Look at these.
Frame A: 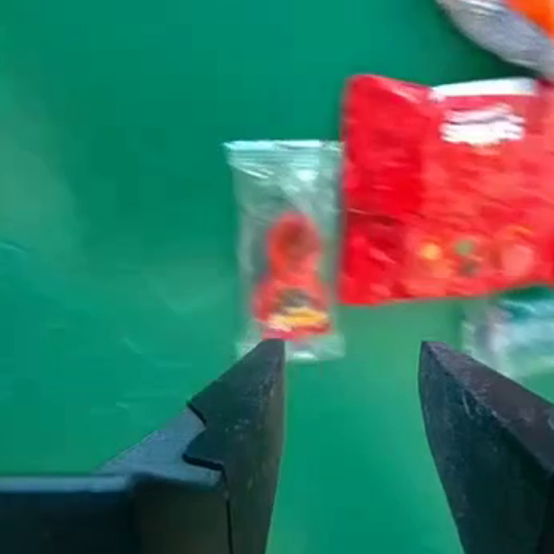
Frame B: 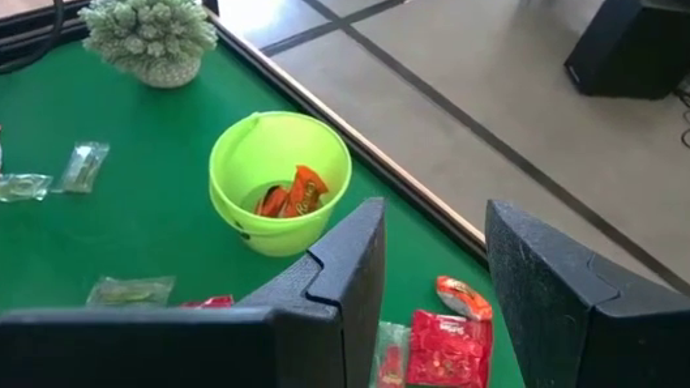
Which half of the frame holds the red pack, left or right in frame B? right
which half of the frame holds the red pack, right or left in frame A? right
